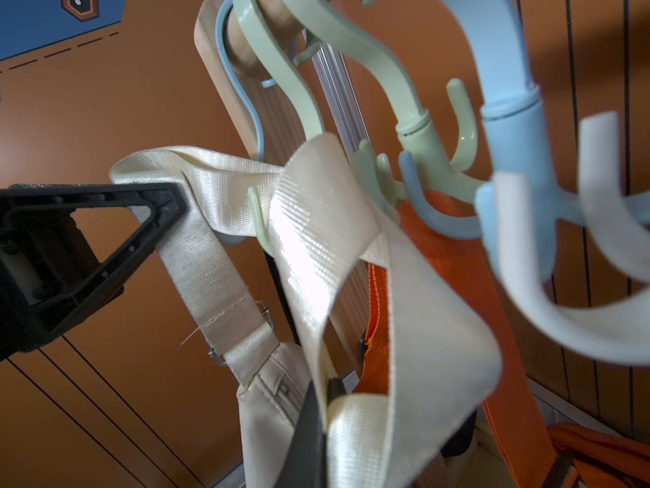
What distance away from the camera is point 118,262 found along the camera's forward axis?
0.442 ft

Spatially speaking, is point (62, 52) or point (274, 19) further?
point (62, 52)

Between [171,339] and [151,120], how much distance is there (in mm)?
368

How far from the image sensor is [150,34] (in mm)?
423

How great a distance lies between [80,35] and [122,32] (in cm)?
5.4

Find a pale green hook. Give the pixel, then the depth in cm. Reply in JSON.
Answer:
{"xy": [258, 220], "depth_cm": 13.0}

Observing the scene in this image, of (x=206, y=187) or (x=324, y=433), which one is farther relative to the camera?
(x=206, y=187)

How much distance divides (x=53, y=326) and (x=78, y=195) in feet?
0.183

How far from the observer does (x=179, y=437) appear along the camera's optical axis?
574mm

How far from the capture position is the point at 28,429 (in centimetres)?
47.0

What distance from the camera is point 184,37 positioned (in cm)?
44.1

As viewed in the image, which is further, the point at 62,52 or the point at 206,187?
the point at 62,52

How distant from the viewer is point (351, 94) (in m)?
0.538

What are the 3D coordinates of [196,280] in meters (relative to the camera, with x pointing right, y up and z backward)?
(-0.072, -0.019, -0.154)

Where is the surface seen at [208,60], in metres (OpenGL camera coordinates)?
(-0.064, 0.095, -0.150)

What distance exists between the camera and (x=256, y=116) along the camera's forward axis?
0.513 feet

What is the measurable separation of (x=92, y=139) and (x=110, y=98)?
65 millimetres

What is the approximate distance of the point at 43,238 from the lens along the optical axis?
0.127 m
